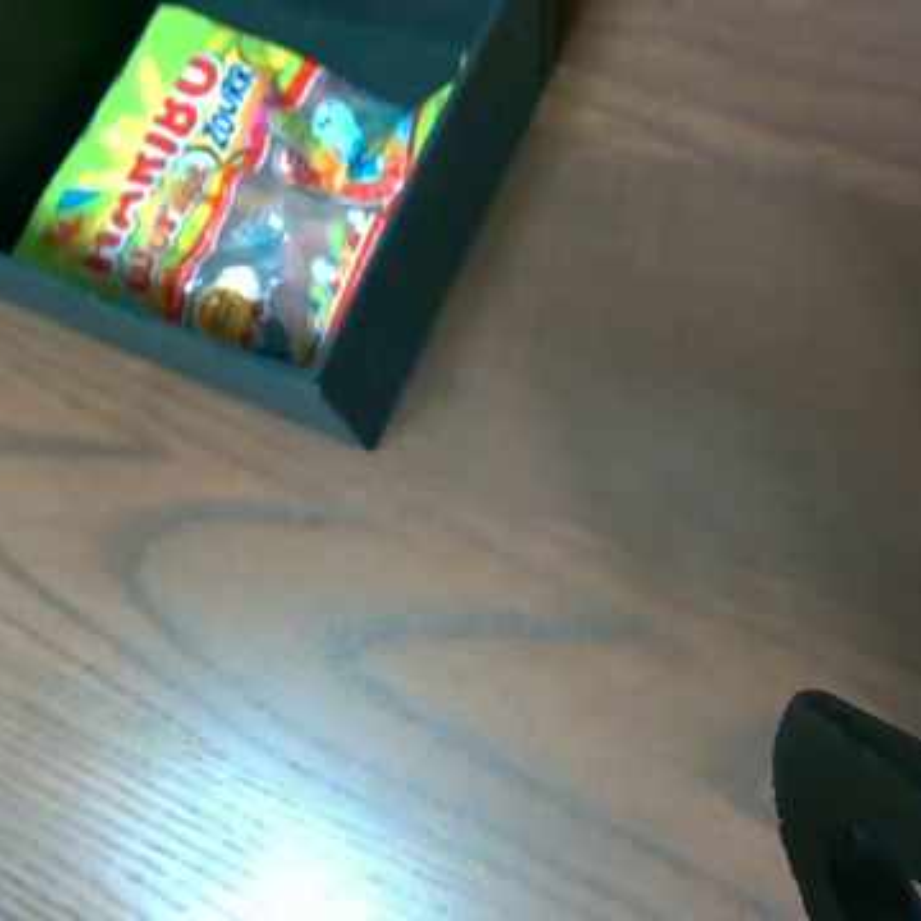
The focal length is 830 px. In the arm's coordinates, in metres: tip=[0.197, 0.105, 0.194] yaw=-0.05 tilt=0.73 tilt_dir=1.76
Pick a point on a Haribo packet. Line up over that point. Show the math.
Haribo packet: pixel (216, 208)
Going straight down, the gripper lands at: (484, 715)
Error right in the image ~ -0.101 m
Error up in the image ~ 0.199 m
Image right, in the arm's axes = (cos(yaw), sin(yaw)) = (cos(-0.05), sin(-0.05)) = (0.999, -0.050)
Image up, in the arm's axes = (-sin(yaw), cos(yaw)) = (0.050, 0.999)
Move = error right * image right + error up * image up = -0.101 * (0.999, -0.050) + 0.199 * (0.050, 0.999) = (-0.091, 0.204) m
Target = tip + move = (0.197, 0.105) + (-0.091, 0.204) = (0.106, 0.309) m
Distance to move = sqrt((-0.091)**2 + 0.204**2) = 0.223 m
Lined up before moving (within 0.02 m)? 0.223 >= 0.02, so no
